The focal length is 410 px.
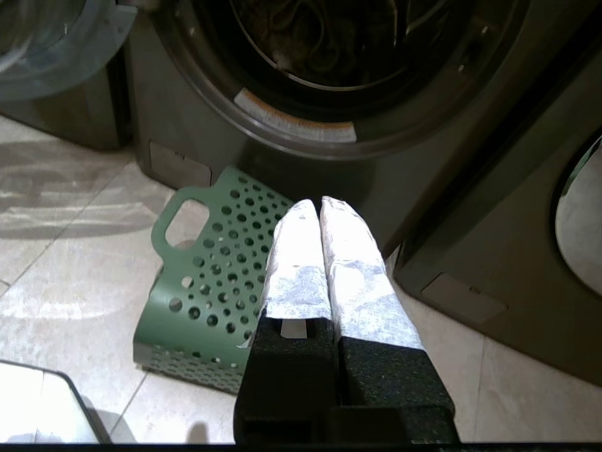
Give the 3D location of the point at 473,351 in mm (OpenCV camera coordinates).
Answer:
(419, 305, 998)

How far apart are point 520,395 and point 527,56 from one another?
0.763 metres

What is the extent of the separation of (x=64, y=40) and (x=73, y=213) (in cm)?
43.6

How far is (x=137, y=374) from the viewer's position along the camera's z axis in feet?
2.567

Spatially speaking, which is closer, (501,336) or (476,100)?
(476,100)

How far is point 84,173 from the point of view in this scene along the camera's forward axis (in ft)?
3.291

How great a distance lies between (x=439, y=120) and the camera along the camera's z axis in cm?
69.0

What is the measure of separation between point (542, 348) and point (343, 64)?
2.640ft

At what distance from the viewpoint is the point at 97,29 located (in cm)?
63.2

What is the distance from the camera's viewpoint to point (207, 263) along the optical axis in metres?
0.664

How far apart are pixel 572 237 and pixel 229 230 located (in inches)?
23.50

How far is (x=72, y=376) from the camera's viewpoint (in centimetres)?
74.6

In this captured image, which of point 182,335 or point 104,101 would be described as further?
point 104,101

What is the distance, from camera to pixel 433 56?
2.212 feet

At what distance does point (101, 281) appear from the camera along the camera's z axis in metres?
0.865

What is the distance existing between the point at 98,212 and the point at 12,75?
375 mm

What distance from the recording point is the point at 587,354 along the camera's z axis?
3.040 feet

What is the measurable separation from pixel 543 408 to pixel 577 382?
13.7 centimetres

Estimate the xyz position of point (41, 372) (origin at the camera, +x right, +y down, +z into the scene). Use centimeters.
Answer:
(-34.5, 19.4, 52.0)

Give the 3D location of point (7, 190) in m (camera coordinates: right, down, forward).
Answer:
(-0.693, -0.084, 0.922)
